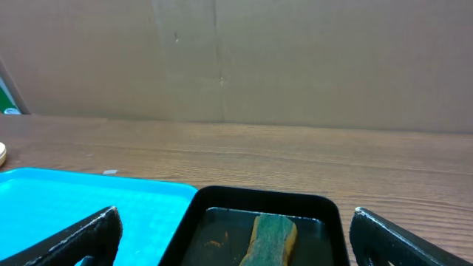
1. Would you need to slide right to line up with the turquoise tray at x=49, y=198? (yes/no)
No
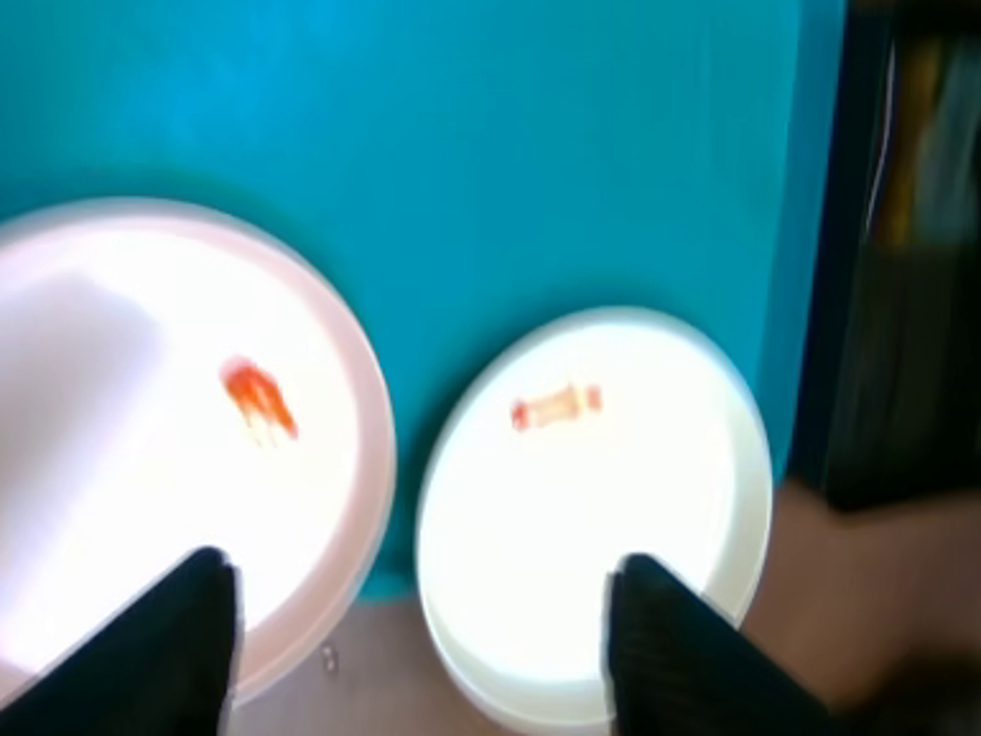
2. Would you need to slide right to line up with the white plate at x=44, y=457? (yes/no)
No
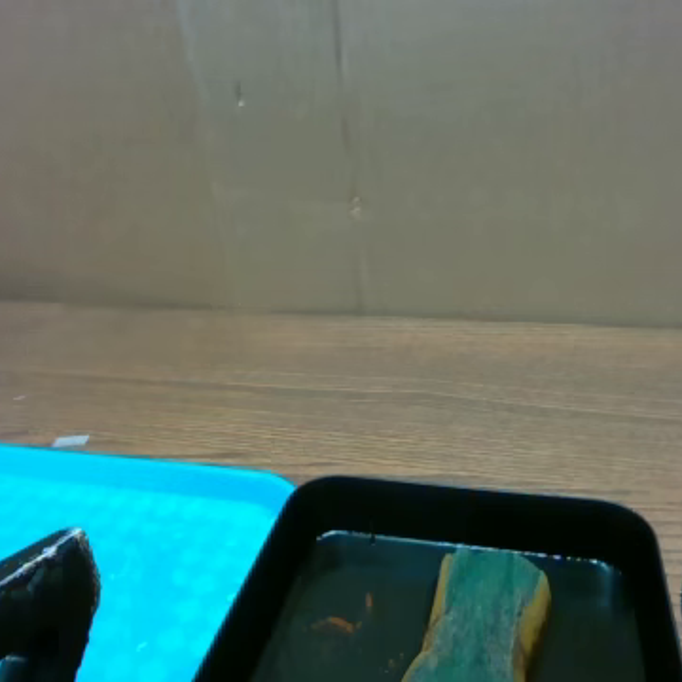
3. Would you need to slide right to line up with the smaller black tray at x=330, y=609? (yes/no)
No
